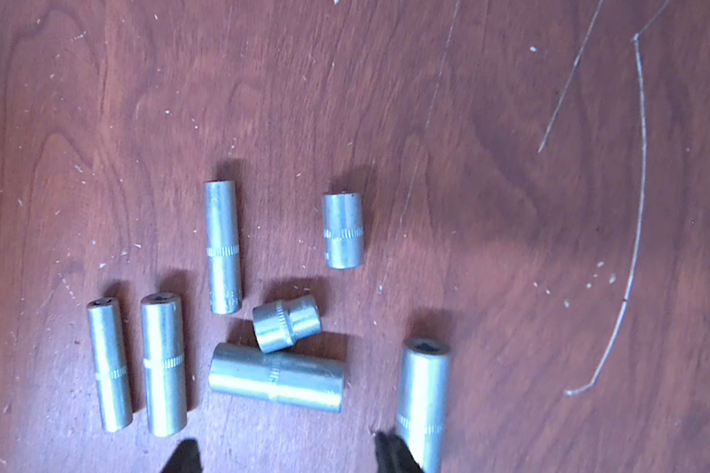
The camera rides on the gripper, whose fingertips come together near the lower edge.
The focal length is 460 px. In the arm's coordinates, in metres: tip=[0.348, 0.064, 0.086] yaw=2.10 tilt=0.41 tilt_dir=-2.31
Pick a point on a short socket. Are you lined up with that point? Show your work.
Short socket: at (287, 322)
Spot straight below the gripper: (327, 339)
Offset right in the picture ≈ -0.013 m
Offset up in the picture ≈ 0.009 m
Picture right, in the arm's axes = (cos(yaw), sin(yaw)) = (cos(2.10), sin(2.10)) = (-0.505, 0.863)
Picture up, in the arm's axes = (-sin(yaw), cos(yaw)) = (-0.863, -0.505)
Move = offset right × picture right + offset up × picture up = -0.013 × (-0.505, 0.863) + 0.009 × (-0.863, -0.505) = (-0.001, -0.016) m
New position = tip + move = (0.348, 0.064) + (-0.001, -0.016) = (0.347, 0.048) m
Distance to move = √((-0.001)² + (-0.016)²) = 0.016 m
Lined up (within 0.02 m)? 0.016 < 0.02, so yes
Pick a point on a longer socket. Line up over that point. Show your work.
Longer socket: at (219, 192)
Spot straight below the gripper: (327, 339)
Offset right in the picture ≈ -0.038 m
Offset up in the picture ≈ 0.050 m
Picture right, in the arm's axes = (cos(yaw), sin(yaw)) = (cos(2.10), sin(2.10)) = (-0.505, 0.863)
Picture up, in the arm's axes = (-sin(yaw), cos(yaw)) = (-0.863, -0.505)
Move = offset right × picture right + offset up × picture up = -0.038 × (-0.505, 0.863) + 0.050 × (-0.863, -0.505) = (-0.024, -0.058) m
New position = tip + move = (0.348, 0.064) + (-0.024, -0.058) = (0.324, 0.006) m
Distance to move = √((-0.024)² + (-0.058)²) = 0.063 m
Lined up before moving (within 0.02 m)? 0.063 ≥ 0.02, so no
